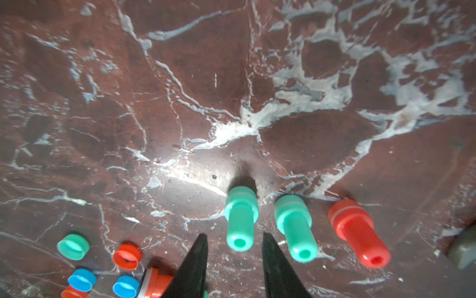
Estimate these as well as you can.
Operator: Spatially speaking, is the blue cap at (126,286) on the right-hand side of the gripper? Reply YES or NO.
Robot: NO
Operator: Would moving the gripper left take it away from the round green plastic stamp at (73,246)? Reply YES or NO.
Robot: NO
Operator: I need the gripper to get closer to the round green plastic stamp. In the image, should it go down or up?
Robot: Down
